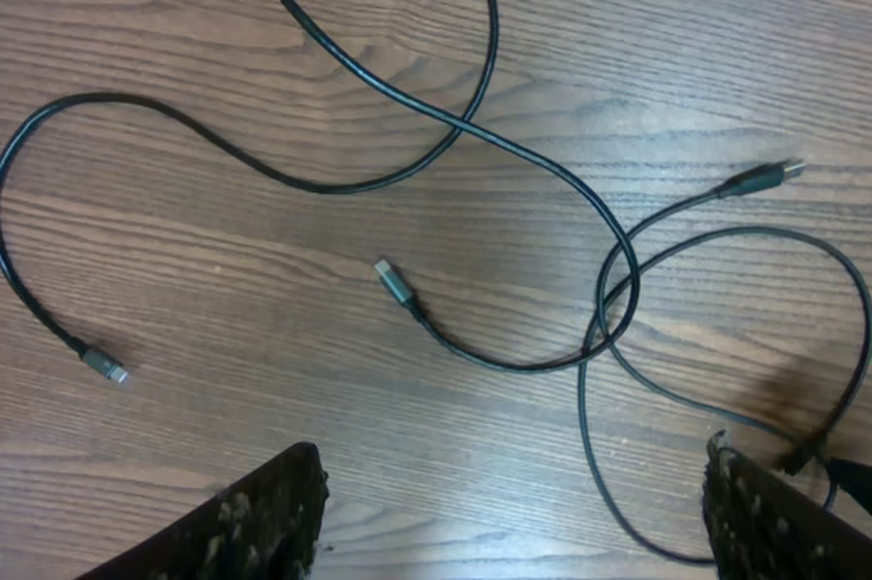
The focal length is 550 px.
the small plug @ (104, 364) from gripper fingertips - 14 inches
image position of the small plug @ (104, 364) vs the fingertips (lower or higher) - higher
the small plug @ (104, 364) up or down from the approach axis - down
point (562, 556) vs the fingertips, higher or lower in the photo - lower
